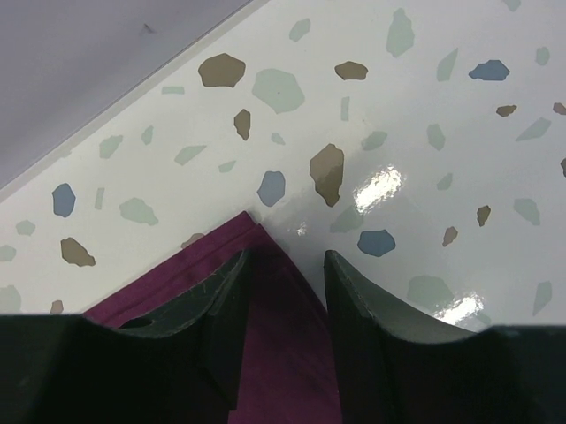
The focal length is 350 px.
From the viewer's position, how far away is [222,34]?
0.155 metres

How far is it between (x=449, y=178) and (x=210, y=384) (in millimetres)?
124

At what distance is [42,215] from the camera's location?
16.4 centimetres

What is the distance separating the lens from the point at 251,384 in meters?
0.153

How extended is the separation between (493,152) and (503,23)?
0.179ft

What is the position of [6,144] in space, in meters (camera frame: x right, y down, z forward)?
(-0.130, -0.034, 0.158)

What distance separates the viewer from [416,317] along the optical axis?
7.7 centimetres

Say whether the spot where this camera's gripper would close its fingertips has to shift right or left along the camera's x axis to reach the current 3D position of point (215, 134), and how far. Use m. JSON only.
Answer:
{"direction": "left", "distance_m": 0.032}

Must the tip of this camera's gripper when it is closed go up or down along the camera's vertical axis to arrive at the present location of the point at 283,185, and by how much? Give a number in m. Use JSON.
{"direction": "up", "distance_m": 0.032}

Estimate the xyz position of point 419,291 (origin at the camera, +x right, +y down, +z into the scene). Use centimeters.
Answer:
(5.6, 3.2, 14.9)

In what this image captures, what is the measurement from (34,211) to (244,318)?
0.119 meters

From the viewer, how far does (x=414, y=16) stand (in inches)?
5.84

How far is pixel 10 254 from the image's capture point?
165mm

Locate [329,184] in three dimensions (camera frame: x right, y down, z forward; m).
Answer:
(0.017, -0.015, 0.152)

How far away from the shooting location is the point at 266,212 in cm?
15.4

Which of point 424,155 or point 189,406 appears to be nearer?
point 189,406

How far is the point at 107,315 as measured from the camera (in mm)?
160

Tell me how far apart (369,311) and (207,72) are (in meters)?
0.127

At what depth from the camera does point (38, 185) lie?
0.537 feet

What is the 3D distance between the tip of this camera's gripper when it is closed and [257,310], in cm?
2.7

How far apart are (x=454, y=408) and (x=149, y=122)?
15.9cm

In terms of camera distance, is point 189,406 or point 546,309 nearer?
point 189,406

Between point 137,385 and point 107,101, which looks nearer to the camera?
point 137,385

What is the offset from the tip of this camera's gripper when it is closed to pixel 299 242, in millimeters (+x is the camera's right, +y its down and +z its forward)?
(5, -7, 4)

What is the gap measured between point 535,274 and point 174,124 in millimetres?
170
